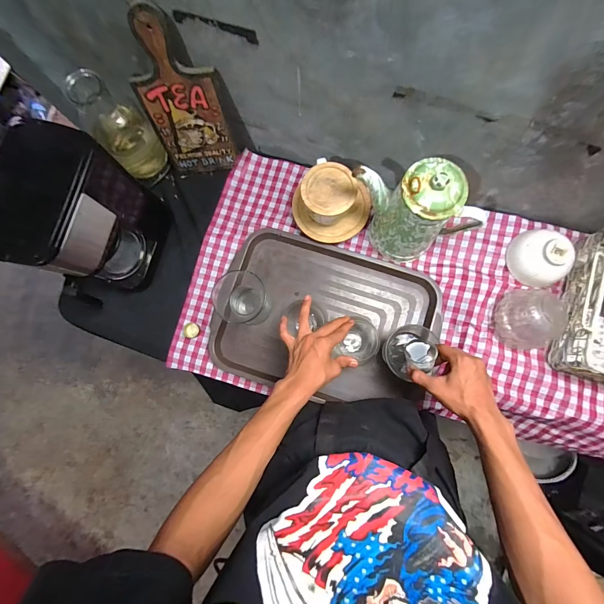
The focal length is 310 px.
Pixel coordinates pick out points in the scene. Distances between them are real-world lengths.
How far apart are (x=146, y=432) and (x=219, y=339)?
894 millimetres

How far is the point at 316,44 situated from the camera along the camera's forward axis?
0.41m

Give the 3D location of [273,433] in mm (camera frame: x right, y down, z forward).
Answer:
(-38, 172, 409)

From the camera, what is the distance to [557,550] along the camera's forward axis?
12.07 inches

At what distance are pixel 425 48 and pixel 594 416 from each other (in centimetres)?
64.8

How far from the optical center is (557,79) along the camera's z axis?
1.170ft

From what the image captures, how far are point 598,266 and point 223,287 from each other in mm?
659

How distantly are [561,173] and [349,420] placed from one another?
50.2 centimetres

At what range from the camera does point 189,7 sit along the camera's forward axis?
1.369 feet

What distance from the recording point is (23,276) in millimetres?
1295

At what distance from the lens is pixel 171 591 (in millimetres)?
294

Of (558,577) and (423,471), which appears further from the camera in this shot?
(423,471)

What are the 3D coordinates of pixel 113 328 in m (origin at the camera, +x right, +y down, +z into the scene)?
(-0.406, 0.057, 0.669)

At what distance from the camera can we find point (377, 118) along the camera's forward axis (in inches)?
19.51

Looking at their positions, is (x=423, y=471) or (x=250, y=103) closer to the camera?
(x=423, y=471)

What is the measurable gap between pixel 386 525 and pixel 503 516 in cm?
14.0

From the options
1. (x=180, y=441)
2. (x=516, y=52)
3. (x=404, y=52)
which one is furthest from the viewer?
(x=180, y=441)

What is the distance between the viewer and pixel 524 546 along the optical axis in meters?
0.32

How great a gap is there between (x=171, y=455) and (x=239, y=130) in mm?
1214

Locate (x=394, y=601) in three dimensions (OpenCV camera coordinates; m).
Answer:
(0.077, 0.248, 0.258)

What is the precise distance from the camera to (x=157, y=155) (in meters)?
0.65

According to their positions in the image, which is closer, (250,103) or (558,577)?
(558,577)

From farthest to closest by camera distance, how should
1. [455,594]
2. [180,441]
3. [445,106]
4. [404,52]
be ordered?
1. [180,441]
2. [445,106]
3. [404,52]
4. [455,594]
